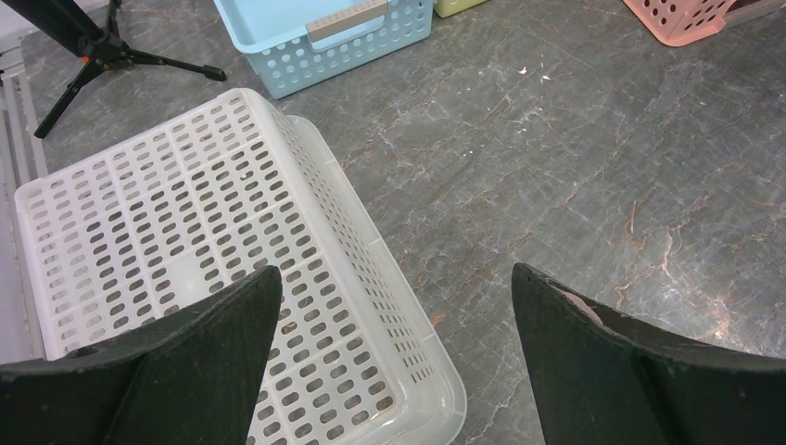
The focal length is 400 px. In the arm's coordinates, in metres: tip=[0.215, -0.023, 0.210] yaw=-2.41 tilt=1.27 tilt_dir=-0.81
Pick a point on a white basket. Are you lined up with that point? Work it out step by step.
White basket: at (197, 204)
Going straight down, the gripper lands at: (416, 335)
Offset right in the image ≈ -0.147 m
Offset up in the image ≈ 0.079 m
Image right, in the arm's axes = (cos(yaw), sin(yaw)) = (cos(-2.41), sin(-2.41)) = (-0.744, -0.668)
Image up, in the arm's axes = (-sin(yaw), cos(yaw)) = (0.668, -0.744)
Move = offset right × image right + offset up × image up = -0.147 × (-0.744, -0.668) + 0.079 × (0.668, -0.744) = (0.162, 0.039) m
New position = tip + move = (0.215, -0.023) + (0.162, 0.039) = (0.377, 0.016) m
Length of the move = √(0.162² + 0.039²) = 0.167 m
Lined up (within 0.02 m)? 0.167 ≥ 0.02, so no
